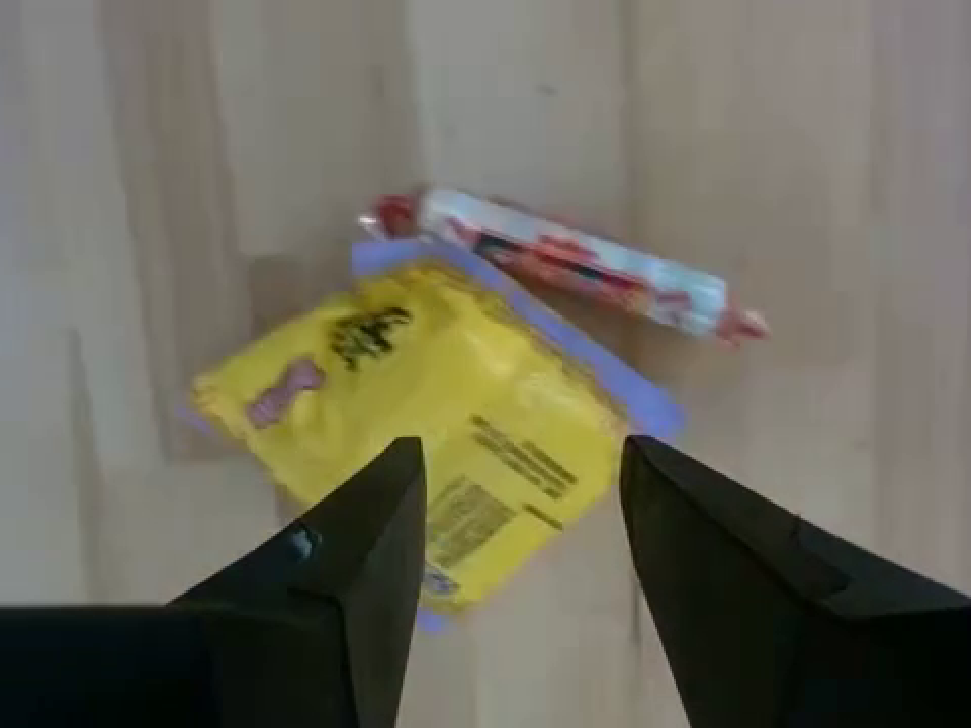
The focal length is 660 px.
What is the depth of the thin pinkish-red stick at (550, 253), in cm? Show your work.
Physical size ~ 8.4 cm
Opposite edges: (382, 198), (764, 324)
Apparent size = sqrt((764 - 382)**2 + (324 - 198)**2) = 402 px
Distance = focal length * physical size / apparent size = 660 * 8.4 / 402 = 13.8 cm
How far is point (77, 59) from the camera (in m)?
0.145
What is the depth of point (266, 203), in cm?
14.5
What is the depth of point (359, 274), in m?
0.134
